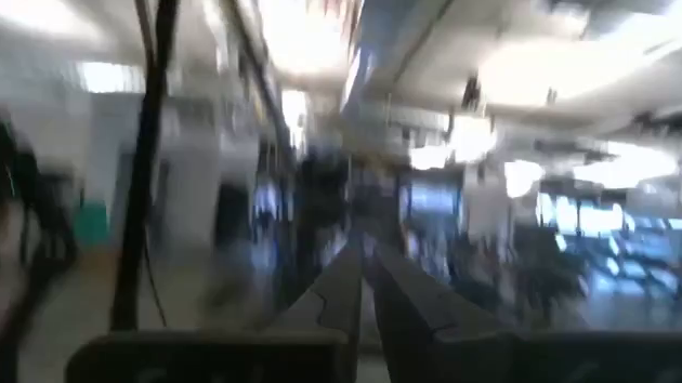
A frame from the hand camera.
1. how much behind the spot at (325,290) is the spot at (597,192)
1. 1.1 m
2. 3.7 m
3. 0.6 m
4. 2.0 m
2. 3.7 m
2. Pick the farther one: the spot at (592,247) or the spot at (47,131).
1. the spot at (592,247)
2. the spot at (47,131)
1. the spot at (592,247)
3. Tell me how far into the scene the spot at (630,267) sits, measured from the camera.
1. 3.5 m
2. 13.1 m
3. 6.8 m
1. 3.5 m
